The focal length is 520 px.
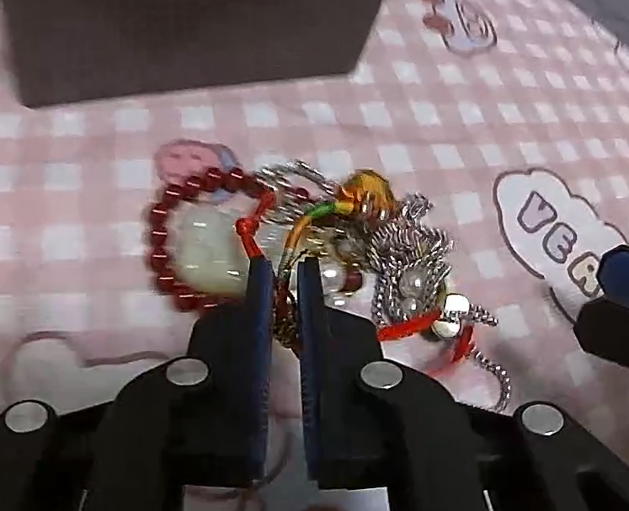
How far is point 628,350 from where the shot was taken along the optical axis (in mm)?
123

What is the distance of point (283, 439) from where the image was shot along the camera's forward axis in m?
0.142

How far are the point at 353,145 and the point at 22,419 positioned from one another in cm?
15.5

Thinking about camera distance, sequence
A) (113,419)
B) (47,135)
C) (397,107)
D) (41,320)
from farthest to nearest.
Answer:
(397,107), (47,135), (41,320), (113,419)

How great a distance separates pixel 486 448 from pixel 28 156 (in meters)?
0.162

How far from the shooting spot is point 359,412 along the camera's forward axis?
8.0 cm

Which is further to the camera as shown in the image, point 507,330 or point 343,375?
point 507,330

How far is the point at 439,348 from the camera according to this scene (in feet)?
0.546

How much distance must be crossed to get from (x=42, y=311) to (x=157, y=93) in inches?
3.66

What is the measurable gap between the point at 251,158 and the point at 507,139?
0.117m

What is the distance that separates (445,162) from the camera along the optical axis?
203mm

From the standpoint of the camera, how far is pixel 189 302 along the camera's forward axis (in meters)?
0.152

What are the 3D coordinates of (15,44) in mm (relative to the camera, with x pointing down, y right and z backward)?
(-64, -97, -138)

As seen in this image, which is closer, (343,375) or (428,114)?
(343,375)

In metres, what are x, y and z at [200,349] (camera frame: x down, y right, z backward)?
(0.018, -0.020, -0.093)

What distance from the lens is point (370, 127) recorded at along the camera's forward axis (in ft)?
0.661

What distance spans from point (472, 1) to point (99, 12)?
0.220m

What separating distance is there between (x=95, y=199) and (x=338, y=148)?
0.091 meters

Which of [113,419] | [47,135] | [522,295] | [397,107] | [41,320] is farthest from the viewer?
[397,107]

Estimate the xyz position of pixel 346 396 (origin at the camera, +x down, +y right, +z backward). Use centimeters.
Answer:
(2.3, 0.5, -8.3)

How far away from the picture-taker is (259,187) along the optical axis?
17.5 cm

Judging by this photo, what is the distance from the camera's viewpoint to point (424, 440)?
0.233 feet

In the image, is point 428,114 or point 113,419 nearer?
point 113,419
